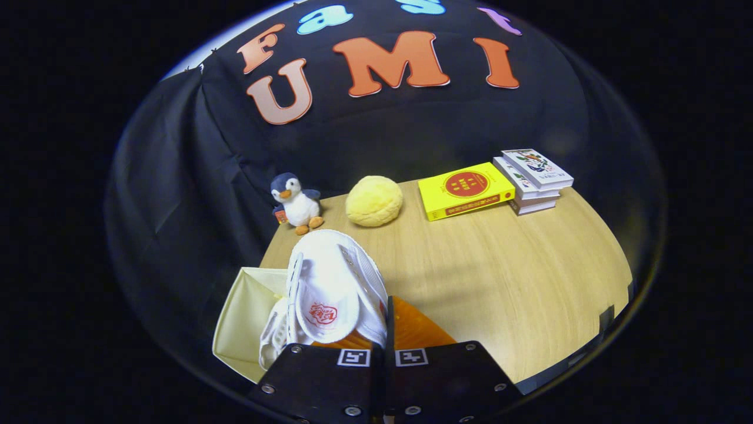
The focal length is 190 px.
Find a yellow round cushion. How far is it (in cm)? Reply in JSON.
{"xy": [375, 196], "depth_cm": 49.5}
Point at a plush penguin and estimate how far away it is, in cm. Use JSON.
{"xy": [299, 199], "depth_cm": 57.0}
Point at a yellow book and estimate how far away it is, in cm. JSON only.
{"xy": [463, 190], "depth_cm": 49.7}
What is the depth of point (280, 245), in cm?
58.6
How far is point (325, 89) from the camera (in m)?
0.51
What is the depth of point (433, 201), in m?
0.51
